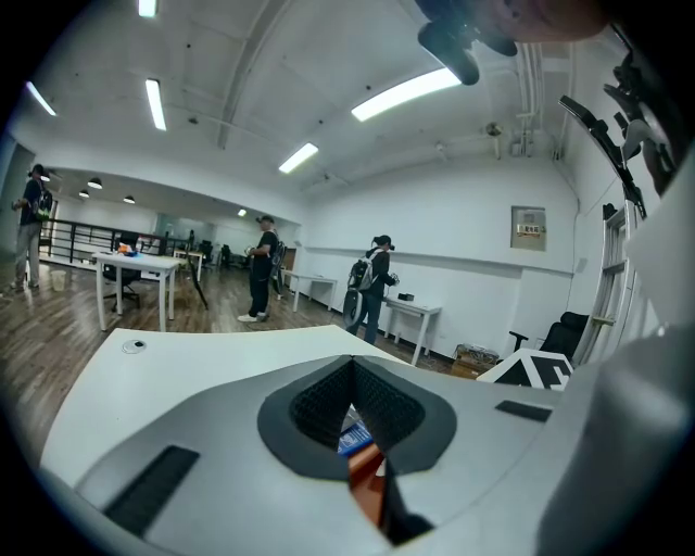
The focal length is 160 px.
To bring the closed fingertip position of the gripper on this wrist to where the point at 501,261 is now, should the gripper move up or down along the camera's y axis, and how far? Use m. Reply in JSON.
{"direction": "up", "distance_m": 0.227}

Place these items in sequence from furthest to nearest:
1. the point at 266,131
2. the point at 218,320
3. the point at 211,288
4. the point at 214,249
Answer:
the point at 214,249, the point at 211,288, the point at 266,131, the point at 218,320

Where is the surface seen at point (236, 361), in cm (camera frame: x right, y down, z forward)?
(-26.7, 20.3, 31.7)

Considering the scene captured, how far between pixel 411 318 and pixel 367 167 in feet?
9.24

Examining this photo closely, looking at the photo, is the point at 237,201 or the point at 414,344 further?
the point at 237,201

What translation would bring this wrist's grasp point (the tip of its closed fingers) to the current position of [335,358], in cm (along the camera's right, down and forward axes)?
(-1.7, 0.0, -1.2)

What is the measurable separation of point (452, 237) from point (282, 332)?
2358 millimetres

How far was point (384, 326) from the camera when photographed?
270.8 cm

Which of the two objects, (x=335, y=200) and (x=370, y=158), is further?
(x=335, y=200)

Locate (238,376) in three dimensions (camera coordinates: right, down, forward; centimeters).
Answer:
(-23.2, 21.1, 27.3)

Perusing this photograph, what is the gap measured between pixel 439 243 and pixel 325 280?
2262mm

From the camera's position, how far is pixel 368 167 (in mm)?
2767

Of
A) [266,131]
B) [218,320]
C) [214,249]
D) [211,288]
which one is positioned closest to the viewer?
[218,320]

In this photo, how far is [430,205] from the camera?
225.8cm

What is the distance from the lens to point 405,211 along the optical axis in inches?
100.06

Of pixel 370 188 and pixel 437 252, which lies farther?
pixel 370 188

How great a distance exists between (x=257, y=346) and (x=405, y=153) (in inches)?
119.79

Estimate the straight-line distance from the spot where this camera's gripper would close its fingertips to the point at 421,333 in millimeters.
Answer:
2017

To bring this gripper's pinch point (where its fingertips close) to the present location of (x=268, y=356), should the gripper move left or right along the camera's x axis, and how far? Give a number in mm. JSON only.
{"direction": "left", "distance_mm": 218}

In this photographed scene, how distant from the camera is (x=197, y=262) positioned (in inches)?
138.63

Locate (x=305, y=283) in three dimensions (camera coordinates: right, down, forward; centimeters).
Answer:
(-120.5, 24.0, 442.1)

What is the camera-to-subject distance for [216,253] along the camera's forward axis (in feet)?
14.69

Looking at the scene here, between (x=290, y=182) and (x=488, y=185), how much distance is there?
427.6 centimetres

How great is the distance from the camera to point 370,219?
3.01 m

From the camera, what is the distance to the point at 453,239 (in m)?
2.03

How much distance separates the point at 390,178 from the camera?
108.60 inches

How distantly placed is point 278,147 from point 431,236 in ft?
10.95
